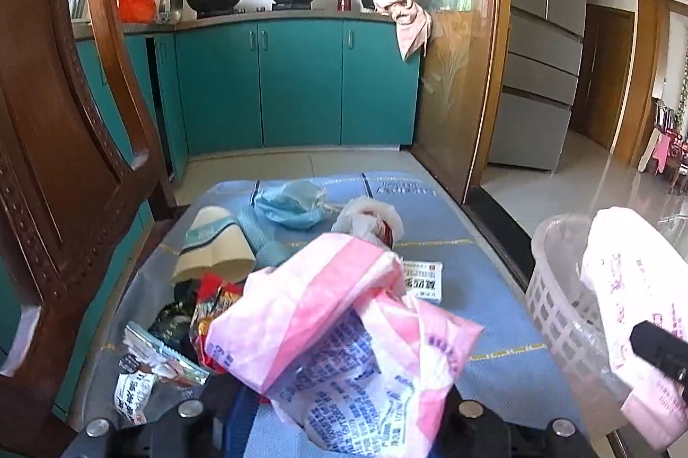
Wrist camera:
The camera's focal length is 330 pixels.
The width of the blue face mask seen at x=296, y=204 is 3.0 inches.
